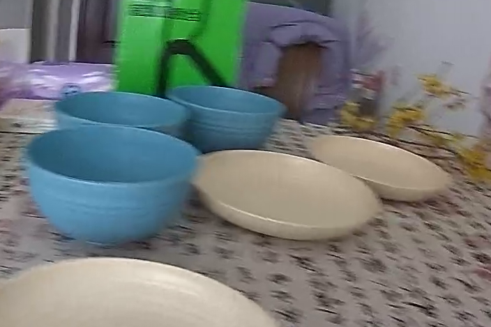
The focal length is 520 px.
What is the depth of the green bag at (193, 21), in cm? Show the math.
Actual size ≈ 17.1 cm
Endpoints: (121, 14), (242, 27)
Size in the image = √((242 − 121)² + (27 − 14)²) = 122 px
Depth = focal length × actual size ÷ size in the image = 520 × 17.1 ÷ 122 = 72.9 cm
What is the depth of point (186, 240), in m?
0.456
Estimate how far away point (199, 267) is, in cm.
41.8
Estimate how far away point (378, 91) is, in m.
2.229
